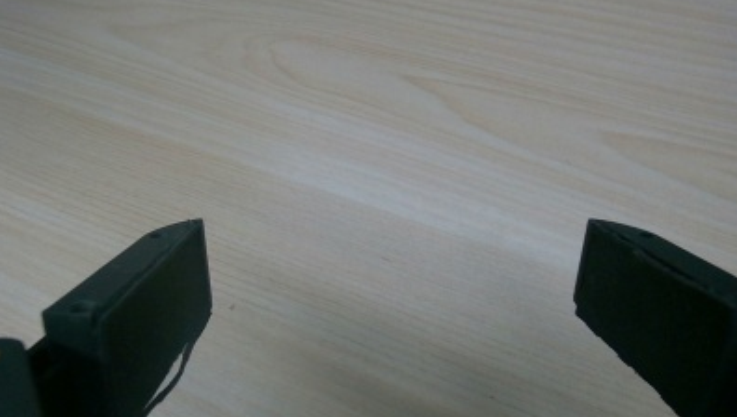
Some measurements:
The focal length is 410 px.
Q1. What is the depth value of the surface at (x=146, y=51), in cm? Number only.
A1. 19.9

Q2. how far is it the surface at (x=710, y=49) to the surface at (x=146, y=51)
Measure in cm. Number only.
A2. 27.3

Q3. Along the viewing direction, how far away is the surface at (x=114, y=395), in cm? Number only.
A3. 5.8

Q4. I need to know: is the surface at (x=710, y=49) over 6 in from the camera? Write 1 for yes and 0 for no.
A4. 1

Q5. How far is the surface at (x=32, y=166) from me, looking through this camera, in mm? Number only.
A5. 165

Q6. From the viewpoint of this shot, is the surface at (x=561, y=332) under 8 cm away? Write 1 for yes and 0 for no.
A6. 0

